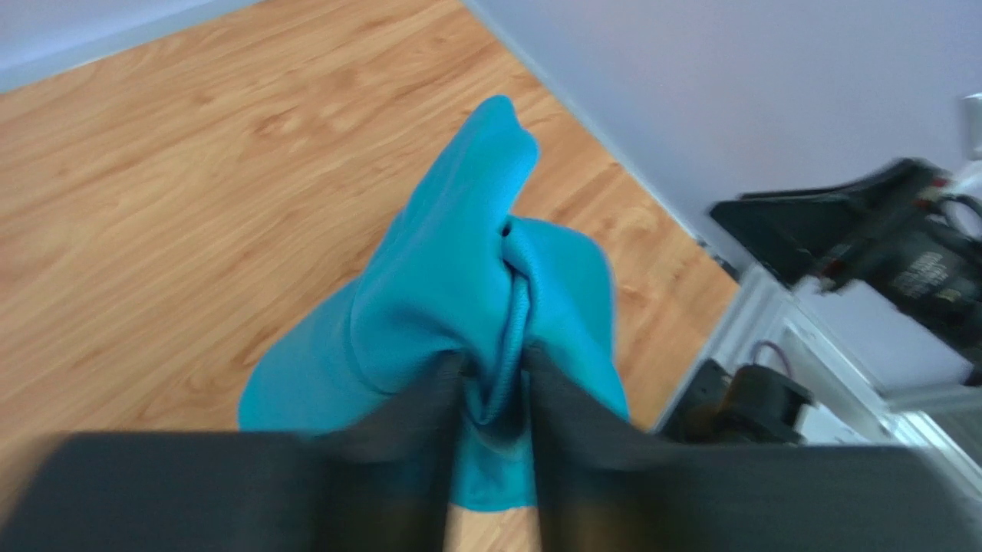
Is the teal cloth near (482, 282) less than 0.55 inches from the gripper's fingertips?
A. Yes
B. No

B

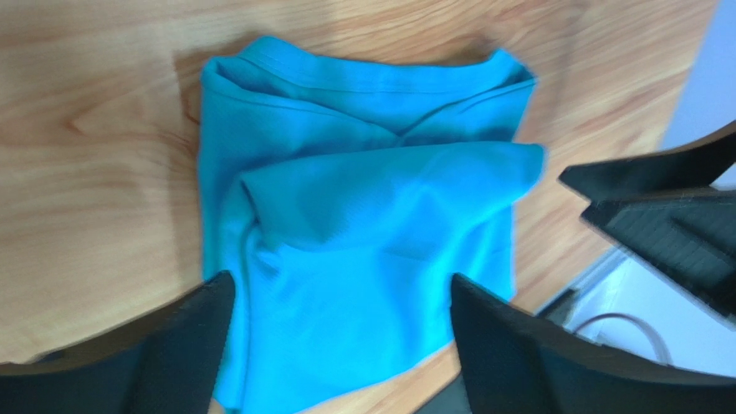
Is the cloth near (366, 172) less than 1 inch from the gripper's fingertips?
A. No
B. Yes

A

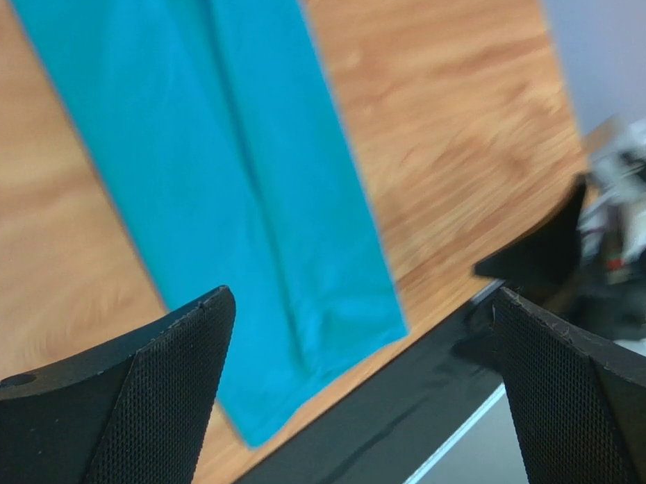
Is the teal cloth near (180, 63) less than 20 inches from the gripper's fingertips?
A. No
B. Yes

B

